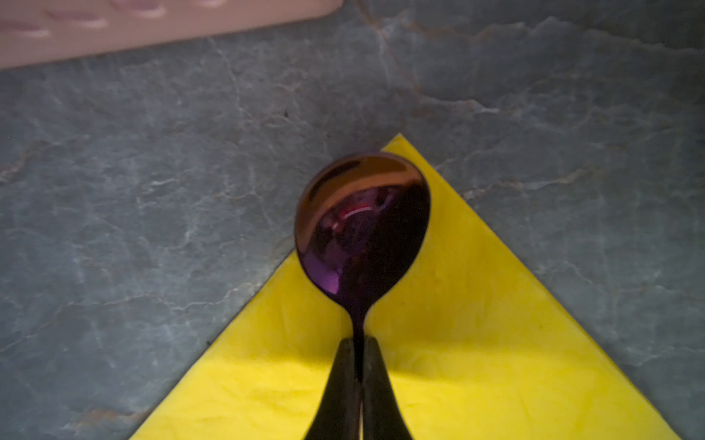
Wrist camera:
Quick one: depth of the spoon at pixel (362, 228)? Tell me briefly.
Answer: Around 7.7 cm.
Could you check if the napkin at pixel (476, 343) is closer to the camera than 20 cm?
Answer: Yep.
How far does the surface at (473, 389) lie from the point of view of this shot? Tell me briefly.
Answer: The camera is 9.8 cm from the surface at (473, 389).
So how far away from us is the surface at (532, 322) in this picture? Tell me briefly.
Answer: It's about 9.0 cm away.
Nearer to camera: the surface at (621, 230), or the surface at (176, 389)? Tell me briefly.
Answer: The surface at (621, 230), by the look of it.
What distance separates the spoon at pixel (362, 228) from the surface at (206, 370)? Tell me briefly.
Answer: 9.1 cm or so.
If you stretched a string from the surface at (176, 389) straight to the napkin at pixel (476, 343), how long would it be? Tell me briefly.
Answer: Around 12.7 cm, point to point.
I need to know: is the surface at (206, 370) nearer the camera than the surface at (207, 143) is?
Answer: Nope.
